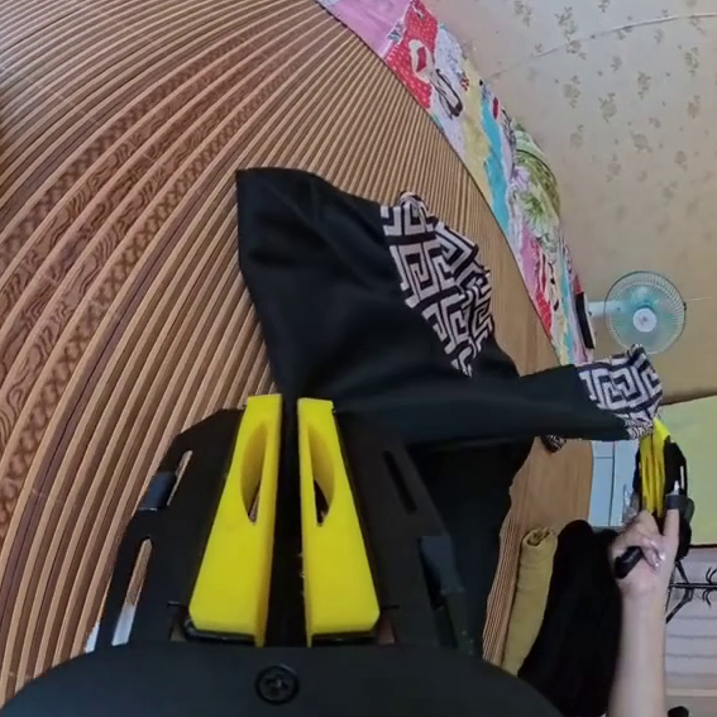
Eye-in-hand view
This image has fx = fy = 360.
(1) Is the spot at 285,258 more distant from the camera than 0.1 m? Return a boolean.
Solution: true
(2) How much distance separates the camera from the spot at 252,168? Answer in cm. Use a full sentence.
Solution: The camera is separated from the spot at 252,168 by 23.1 cm.
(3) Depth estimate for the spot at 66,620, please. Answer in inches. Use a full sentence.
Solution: The z-distance from the camera to the spot at 66,620 is 3.9 in.
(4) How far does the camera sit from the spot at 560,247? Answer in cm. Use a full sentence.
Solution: The estimated depth of the spot at 560,247 from the camera is 139.2 cm.
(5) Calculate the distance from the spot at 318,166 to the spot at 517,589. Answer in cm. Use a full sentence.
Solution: The spot at 318,166 and the spot at 517,589 are 76.8 cm apart.
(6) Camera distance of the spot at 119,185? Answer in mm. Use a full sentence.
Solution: The spot at 119,185 is at a depth of 161 mm.
